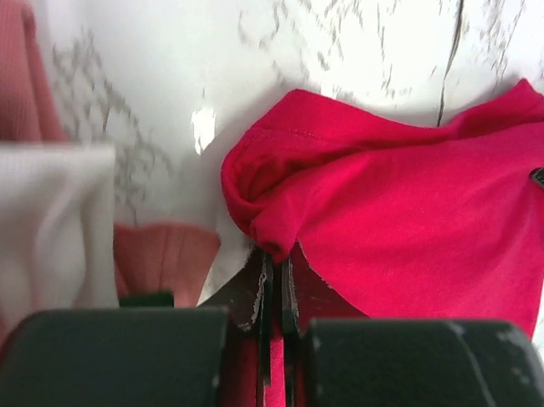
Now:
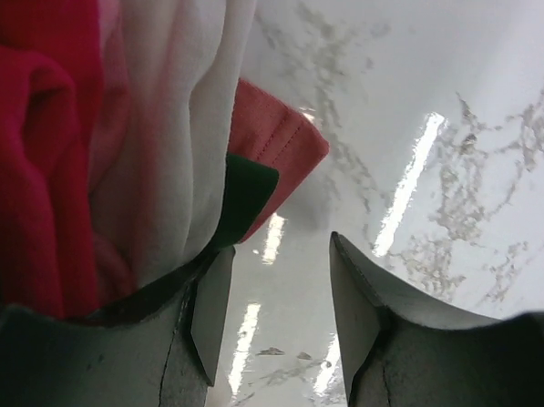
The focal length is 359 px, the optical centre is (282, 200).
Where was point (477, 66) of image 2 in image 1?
out of view
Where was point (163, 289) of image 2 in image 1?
on the gripper
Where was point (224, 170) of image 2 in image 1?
moved
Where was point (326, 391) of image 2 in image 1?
out of view
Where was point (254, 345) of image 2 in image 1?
out of view
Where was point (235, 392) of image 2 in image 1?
out of view
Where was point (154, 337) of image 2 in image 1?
on the gripper
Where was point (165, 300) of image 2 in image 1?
on the gripper
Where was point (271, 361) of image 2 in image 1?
out of view
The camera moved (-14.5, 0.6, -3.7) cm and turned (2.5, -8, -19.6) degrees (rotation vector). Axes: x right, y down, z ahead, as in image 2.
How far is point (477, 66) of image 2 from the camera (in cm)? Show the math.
Same point in image 1: out of view, so can't triangulate
Depth ≈ 13.7 cm
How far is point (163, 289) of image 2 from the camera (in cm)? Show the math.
Same point in image 1: it moves with the camera, so can't triangulate
Depth ≈ 8.9 cm
